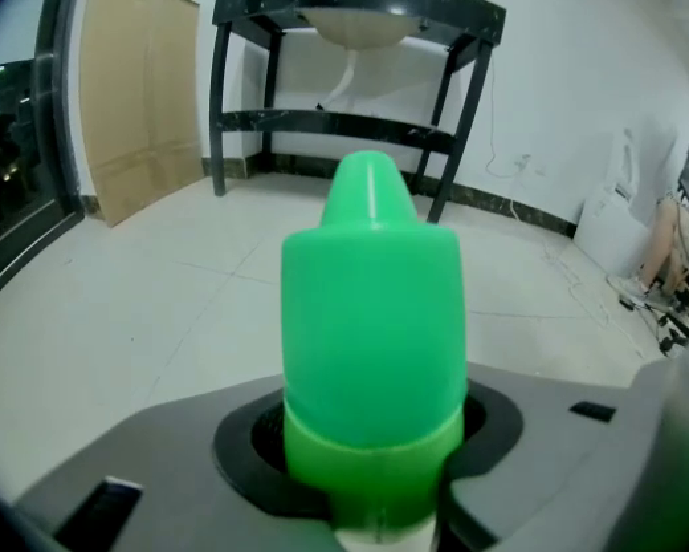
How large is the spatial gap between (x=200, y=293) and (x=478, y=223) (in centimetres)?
114.1

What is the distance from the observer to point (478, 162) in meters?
0.892

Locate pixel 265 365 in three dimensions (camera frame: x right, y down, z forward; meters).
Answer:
(-0.124, 0.141, 0.298)

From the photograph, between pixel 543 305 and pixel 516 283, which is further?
pixel 516 283

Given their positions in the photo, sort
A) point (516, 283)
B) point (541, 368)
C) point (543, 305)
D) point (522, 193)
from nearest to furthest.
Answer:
point (541, 368) → point (543, 305) → point (516, 283) → point (522, 193)

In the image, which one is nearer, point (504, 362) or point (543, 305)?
point (504, 362)

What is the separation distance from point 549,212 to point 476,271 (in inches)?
46.77

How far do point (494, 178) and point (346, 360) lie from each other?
1389 millimetres

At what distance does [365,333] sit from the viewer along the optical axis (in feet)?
0.190

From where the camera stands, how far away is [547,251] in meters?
0.750

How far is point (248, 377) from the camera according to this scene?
27.9cm

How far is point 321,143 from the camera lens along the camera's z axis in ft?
3.216

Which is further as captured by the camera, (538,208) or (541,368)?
(538,208)

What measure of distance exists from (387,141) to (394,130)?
40 millimetres

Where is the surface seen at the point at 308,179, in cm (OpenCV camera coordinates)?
(-21.6, -54.2, 106.0)

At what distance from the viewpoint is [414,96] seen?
2.420 feet

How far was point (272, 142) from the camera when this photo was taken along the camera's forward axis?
3.295 feet

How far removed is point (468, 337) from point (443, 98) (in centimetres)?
106.7

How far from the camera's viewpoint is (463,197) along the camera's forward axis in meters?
1.038

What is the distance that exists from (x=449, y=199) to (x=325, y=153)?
0.796m

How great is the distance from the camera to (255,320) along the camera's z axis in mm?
357

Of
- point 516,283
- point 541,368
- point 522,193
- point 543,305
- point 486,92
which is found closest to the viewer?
point 541,368

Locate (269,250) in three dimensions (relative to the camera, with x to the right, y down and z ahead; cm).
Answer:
(-20.1, -6.7, 52.2)
